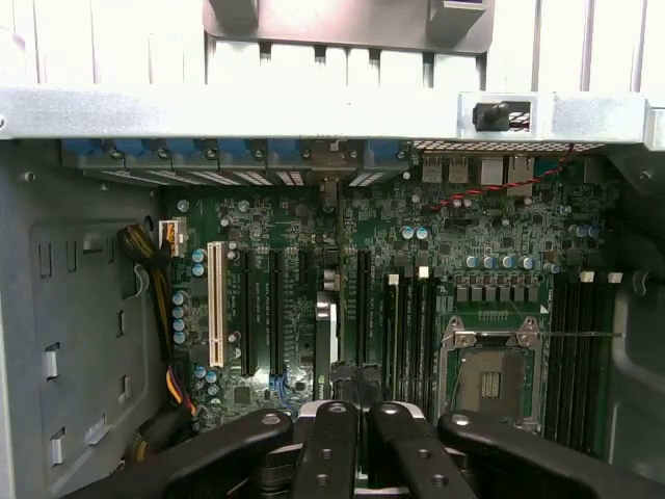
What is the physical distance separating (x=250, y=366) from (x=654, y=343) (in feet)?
0.899

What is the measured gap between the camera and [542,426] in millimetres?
304

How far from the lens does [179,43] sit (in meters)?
0.287

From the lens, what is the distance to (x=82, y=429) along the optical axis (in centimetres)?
19.2

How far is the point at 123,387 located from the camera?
234 millimetres

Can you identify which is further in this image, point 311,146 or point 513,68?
point 513,68

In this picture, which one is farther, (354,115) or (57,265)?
(57,265)

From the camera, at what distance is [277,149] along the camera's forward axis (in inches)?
6.52

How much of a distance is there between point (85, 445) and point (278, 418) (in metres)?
0.150

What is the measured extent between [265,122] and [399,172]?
0.076 meters

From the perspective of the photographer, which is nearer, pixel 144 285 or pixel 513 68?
pixel 144 285

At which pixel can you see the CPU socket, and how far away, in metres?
[490, 379], 0.300 metres

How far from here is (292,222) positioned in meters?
0.287

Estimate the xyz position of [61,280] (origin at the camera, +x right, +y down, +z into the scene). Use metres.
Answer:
(-0.118, 0.011, 0.177)

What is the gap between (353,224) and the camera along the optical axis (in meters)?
0.289

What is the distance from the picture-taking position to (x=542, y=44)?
30.1cm

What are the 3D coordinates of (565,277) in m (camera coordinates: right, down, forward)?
(0.170, 0.016, 0.294)

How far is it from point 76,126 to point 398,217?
20.5 cm

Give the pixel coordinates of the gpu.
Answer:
(324, 333)
